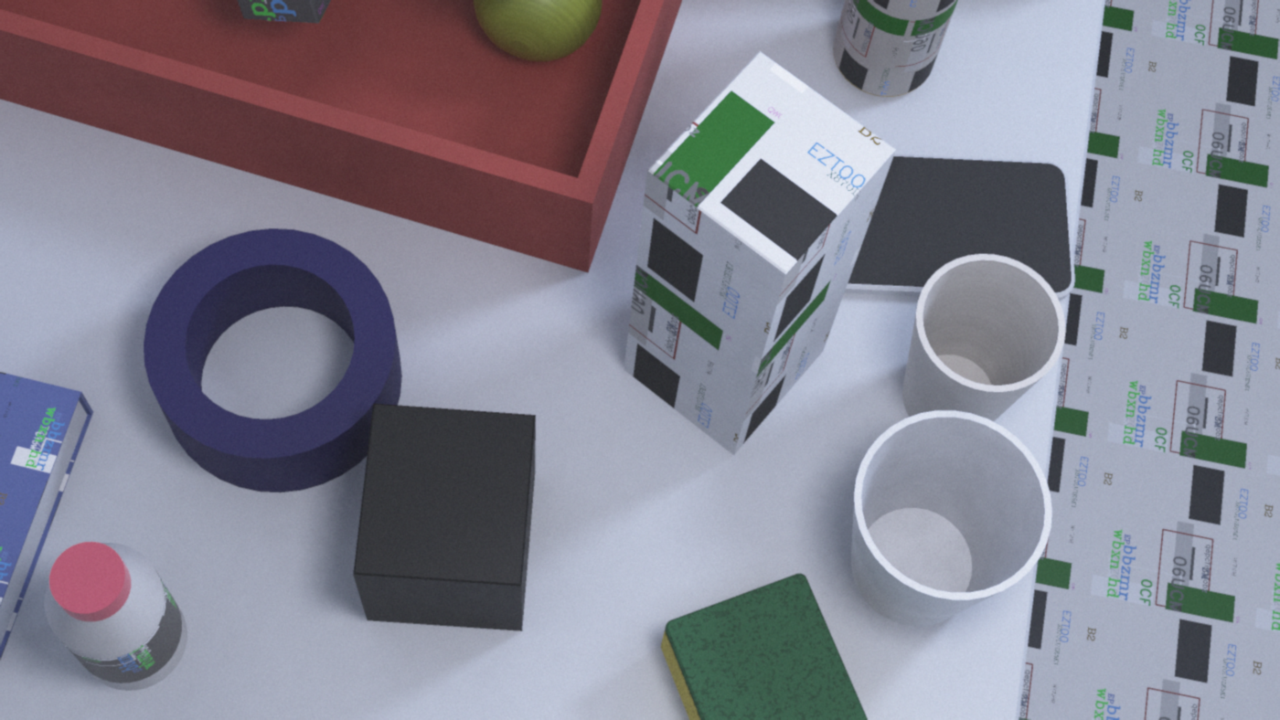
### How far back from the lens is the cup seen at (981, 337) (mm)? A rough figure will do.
about 923 millimetres

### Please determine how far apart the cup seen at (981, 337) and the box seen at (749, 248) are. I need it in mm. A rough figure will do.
about 223 millimetres

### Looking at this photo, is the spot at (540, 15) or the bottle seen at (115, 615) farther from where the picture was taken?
the spot at (540, 15)

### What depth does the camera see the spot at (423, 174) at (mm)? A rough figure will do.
about 909 millimetres

